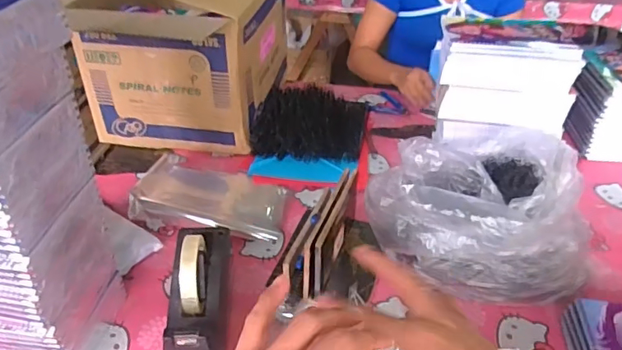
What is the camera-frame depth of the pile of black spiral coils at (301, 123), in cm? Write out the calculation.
Opposite edges: (251, 124), (364, 131)
True span across the line of sight ≈ 25.7 cm
Span in the image = sqrt((364 - 251)^2 + (131 - 124)^2) = 113 px
Focal length ≈ 510 px
Depth = focal length * true span / span in the image = 510 * 25.7 / 113 = 116.0 cm
